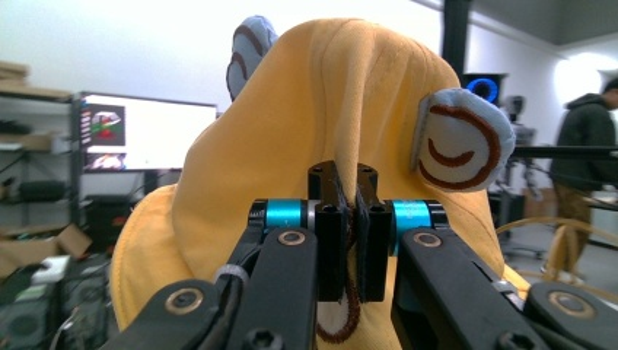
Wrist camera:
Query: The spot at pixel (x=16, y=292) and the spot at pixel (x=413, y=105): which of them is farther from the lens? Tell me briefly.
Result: Looks like the spot at pixel (x=16, y=292).
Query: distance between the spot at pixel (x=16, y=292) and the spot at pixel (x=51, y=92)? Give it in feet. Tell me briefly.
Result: Just about 5.7 ft.
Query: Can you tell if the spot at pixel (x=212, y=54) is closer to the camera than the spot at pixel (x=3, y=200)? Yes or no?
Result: No
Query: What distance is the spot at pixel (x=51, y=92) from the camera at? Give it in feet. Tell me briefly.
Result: Estimated at 7.6 ft.
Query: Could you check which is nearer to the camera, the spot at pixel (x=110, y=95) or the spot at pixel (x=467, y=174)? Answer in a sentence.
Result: The spot at pixel (x=467, y=174) is closer.
